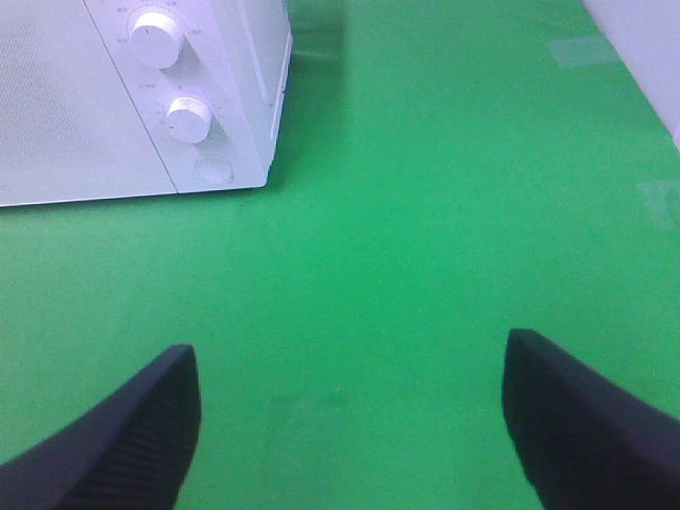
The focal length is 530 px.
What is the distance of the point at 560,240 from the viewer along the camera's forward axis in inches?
18.69

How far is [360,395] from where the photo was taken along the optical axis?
1.295ft

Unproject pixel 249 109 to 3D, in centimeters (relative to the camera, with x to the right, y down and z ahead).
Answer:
(-8.1, -11.1, 47.0)

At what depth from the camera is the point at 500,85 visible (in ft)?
2.064

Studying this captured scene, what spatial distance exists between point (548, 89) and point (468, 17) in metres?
0.189

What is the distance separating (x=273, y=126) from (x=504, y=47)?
33.1 centimetres

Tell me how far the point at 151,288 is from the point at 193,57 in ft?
0.659

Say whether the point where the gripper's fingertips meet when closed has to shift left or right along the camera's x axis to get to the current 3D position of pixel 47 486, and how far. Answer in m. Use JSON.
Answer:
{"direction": "left", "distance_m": 0.036}

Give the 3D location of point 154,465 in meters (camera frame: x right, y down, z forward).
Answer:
(-0.036, 0.044, 0.104)

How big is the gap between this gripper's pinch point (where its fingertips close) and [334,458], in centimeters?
27.5

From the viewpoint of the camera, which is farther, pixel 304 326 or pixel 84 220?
pixel 84 220

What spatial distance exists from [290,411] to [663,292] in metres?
0.310

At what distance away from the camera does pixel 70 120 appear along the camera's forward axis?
0.464 meters

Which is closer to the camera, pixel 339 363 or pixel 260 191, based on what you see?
pixel 339 363

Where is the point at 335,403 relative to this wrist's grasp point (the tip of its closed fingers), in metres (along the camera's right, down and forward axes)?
(-0.004, 0.092, 0.272)

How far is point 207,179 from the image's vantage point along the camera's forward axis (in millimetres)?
514

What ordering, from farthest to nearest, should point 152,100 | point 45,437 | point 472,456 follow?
point 152,100, point 472,456, point 45,437

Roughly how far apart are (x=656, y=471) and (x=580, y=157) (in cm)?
52.2

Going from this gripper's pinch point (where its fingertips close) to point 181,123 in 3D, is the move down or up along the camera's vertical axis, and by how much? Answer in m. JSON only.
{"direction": "up", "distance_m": 0.125}

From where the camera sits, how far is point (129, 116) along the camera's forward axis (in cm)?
45.9

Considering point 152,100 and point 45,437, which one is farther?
point 152,100

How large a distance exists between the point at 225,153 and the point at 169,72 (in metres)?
0.089

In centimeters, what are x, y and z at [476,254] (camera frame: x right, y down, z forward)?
(12.0, 1.6, 47.1)

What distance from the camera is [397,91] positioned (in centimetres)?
63.5

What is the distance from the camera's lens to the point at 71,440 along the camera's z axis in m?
0.077

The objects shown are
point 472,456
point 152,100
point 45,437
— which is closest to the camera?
point 45,437

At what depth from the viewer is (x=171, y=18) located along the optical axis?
39.1 centimetres
